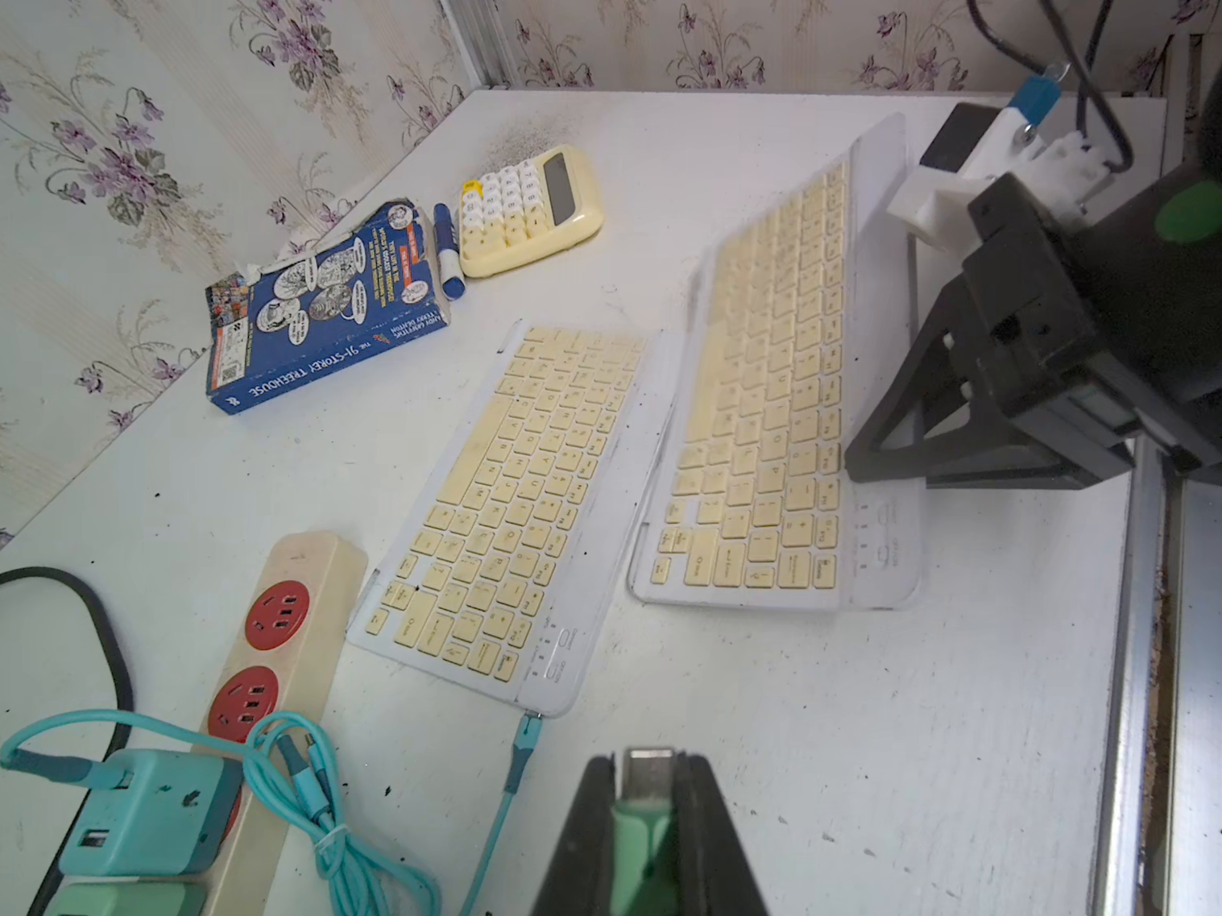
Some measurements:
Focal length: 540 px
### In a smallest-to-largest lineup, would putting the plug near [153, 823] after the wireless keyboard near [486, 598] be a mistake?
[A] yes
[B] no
[A] yes

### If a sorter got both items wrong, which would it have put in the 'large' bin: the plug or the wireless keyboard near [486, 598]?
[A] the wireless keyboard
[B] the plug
[B] the plug

